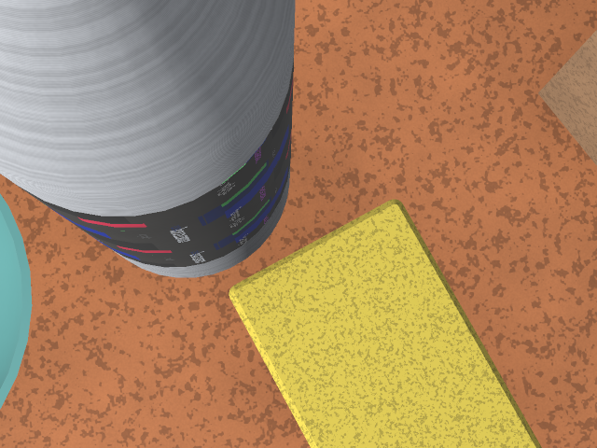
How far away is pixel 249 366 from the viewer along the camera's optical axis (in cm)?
36.0

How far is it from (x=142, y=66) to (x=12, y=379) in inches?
7.68

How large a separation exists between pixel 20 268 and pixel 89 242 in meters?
0.04

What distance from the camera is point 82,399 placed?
0.36m

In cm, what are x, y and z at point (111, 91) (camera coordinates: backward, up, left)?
(-15.9, 2.1, 3.0)

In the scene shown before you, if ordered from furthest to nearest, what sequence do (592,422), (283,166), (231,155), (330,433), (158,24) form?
(592,422) > (330,433) > (283,166) > (231,155) > (158,24)

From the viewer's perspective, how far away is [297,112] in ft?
1.23

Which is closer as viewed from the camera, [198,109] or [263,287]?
[198,109]

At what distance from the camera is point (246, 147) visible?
0.21 meters

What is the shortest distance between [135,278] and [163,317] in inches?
0.69

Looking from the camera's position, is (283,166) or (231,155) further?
(283,166)

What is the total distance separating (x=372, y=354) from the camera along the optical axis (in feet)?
1.06

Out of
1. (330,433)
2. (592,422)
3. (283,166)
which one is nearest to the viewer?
(283,166)

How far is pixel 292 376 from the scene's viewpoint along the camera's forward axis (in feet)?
1.06

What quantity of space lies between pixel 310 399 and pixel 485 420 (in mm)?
57

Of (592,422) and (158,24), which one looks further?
(592,422)

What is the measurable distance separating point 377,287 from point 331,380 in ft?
0.11

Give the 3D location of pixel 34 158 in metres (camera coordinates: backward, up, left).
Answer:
(-0.174, 0.011, 0.046)

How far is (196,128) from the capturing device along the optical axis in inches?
6.91

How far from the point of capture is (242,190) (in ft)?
0.79

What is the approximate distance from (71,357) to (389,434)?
11.9 centimetres

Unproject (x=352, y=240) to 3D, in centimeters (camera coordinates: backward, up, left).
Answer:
(-32.9, -0.5, -1.8)

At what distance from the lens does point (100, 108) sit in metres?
0.16
